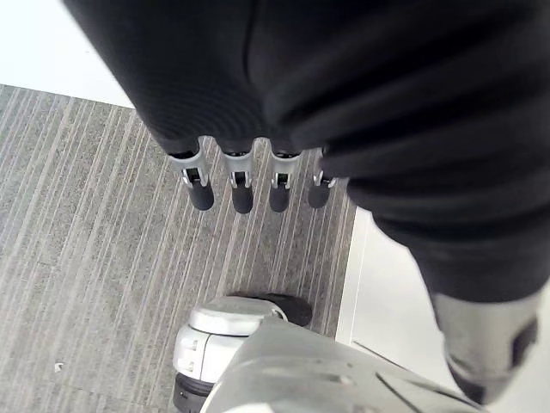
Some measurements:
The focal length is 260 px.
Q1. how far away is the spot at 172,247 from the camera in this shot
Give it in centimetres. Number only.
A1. 54.5

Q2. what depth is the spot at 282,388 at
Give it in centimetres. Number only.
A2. 13.3

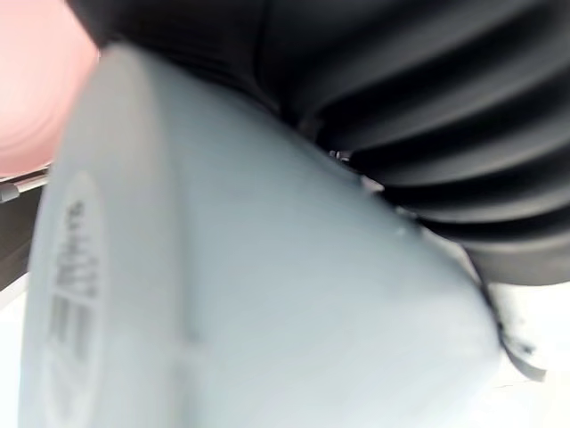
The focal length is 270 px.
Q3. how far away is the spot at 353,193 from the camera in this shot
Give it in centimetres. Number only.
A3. 6.2

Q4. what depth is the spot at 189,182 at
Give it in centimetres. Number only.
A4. 5.0

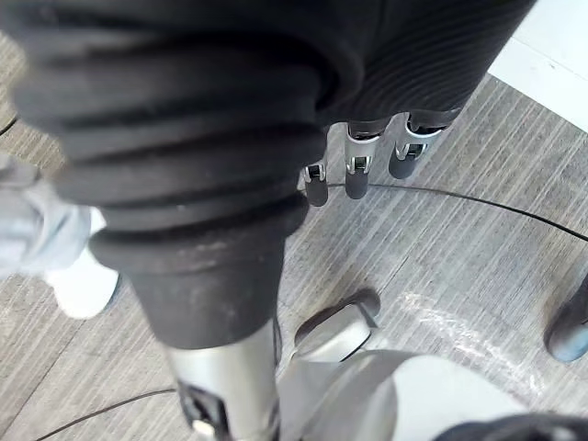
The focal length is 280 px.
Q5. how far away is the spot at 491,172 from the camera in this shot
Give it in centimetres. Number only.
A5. 53.8

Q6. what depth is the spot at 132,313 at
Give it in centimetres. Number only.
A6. 55.8

